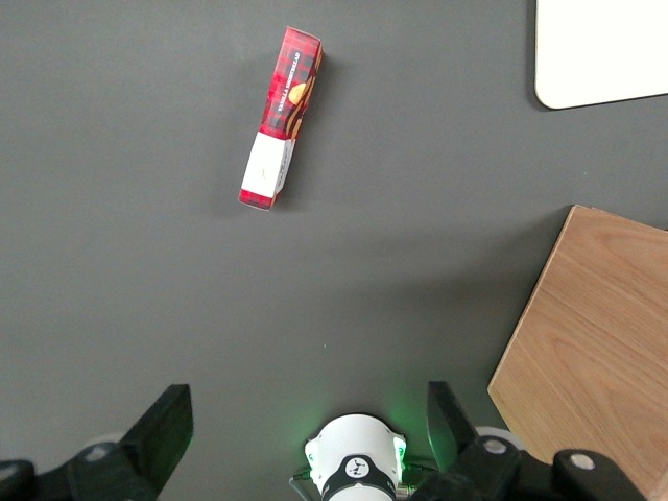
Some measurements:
1. Give a pixel on the red cookie box, and its distance along the optical axis in centimeters.
(282, 118), 47.6 centimeters
2. Is point (272, 444) located more distant from the camera compared to point (606, 476)? Answer yes or no.
Yes
